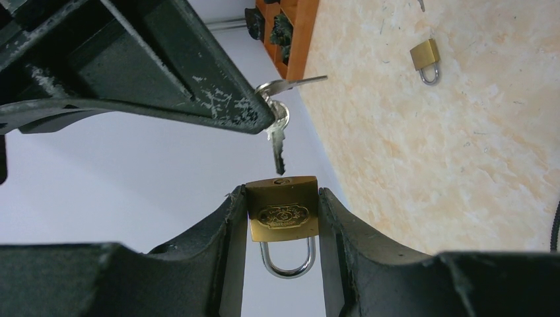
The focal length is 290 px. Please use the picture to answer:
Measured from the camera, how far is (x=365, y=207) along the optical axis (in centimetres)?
65.9

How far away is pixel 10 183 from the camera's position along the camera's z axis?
0.631m

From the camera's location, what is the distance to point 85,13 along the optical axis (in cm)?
10.3

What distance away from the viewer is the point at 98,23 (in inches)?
4.32

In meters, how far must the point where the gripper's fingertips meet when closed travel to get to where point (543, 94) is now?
0.301

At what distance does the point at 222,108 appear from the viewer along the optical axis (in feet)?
0.396

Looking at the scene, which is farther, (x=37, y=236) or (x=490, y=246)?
(x=37, y=236)

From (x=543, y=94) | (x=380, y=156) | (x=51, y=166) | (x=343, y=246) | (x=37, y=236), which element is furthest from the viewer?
(x=51, y=166)

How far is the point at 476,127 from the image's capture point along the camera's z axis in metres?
0.355

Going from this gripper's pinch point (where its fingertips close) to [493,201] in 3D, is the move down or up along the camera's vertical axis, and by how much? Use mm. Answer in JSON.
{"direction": "down", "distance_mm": 35}

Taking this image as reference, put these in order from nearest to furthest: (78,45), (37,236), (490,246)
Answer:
(78,45)
(490,246)
(37,236)

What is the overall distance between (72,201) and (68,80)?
26.59 inches

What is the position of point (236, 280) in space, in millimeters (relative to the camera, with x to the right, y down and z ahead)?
(-16, 41, 96)

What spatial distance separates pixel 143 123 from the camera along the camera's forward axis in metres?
0.740

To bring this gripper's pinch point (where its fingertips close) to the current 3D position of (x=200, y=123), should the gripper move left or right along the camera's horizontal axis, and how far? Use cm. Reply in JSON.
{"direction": "left", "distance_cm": 3.6}

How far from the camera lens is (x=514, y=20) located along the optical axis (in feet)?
0.941

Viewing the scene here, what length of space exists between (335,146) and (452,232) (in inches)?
13.32

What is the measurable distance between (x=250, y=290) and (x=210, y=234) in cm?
63.7

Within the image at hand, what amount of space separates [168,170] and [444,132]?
0.606 m

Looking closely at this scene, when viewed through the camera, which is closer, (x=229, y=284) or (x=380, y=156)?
(x=229, y=284)

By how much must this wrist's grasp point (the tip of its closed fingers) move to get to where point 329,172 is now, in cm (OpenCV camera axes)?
(12.4, 1.9, 63.6)

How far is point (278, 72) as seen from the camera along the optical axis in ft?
2.832

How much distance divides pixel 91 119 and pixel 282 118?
77.0 cm

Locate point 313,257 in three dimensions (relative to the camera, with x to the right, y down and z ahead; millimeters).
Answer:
(15, 54, 154)

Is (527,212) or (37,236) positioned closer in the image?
(527,212)

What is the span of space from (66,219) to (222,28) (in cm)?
66.7

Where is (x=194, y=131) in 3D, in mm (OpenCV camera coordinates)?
(-241, -73, 760)
